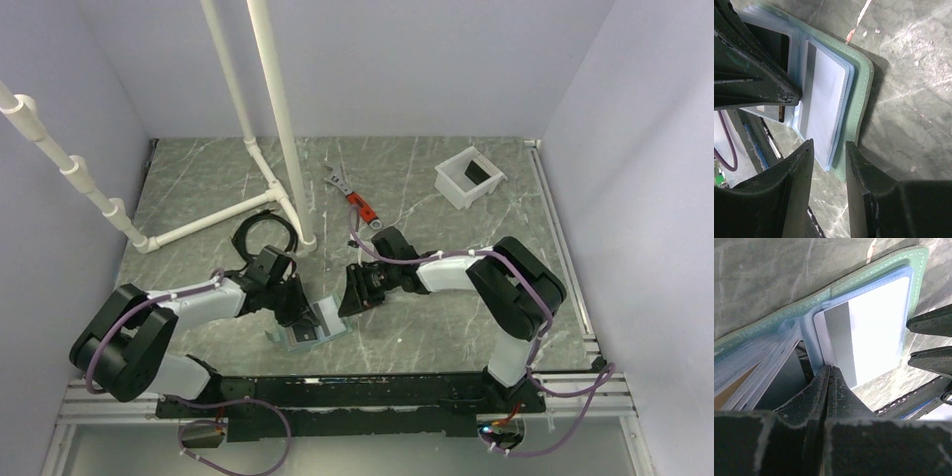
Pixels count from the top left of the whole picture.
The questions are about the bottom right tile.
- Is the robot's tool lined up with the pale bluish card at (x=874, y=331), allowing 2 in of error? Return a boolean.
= True
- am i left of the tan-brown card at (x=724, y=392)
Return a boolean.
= False
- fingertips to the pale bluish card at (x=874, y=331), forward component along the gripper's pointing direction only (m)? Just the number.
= 0.020
